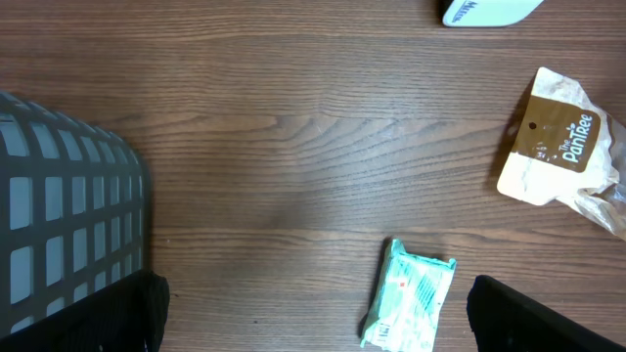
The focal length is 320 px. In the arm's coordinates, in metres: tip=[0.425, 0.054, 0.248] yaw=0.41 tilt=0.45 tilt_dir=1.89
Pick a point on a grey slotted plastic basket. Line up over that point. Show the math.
Grey slotted plastic basket: pixel (74, 177)
Where the gripper would land: (303, 206)
Error right in the image: about -0.143 m
Error up in the image: about 0.032 m
Image right, in the arm's axes = (cos(yaw), sin(yaw)) = (cos(0.41), sin(0.41)) = (0.917, 0.399)
Image up, in the arm's axes = (-sin(yaw), cos(yaw)) = (-0.399, 0.917)
Move = error right * image right + error up * image up = -0.143 * (0.917, 0.399) + 0.032 * (-0.399, 0.917) = (-0.144, -0.028) m
Target = tip + move = (0.425, 0.054) + (-0.144, -0.028) = (0.281, 0.026) m
Distance to move = sqrt((-0.144)^2 + (-0.028)^2) = 0.147 m
Lined up to begin with (within 0.02 m)? 0.147 >= 0.02, so no
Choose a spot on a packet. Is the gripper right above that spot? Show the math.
Packet: pixel (416, 277)
Where the gripper would land: (303, 206)
Error right in the image: about 0.116 m
Error up in the image: about -0.070 m
Image right, in the arm's axes = (cos(yaw), sin(yaw)) = (cos(0.41), sin(0.41)) = (0.917, 0.399)
Image up, in the arm's axes = (-sin(yaw), cos(yaw)) = (-0.399, 0.917)
Move = error right * image right + error up * image up = 0.116 * (0.917, 0.399) + (-0.070) * (-0.399, 0.917) = (0.134, -0.018) m
Target = tip + move = (0.425, 0.054) + (0.134, -0.018) = (0.559, 0.036) m
Distance to move = sqrt(0.134^2 + (-0.018)^2) = 0.135 m
Lined up (within 0.02 m)? 0.135 >= 0.02, so no
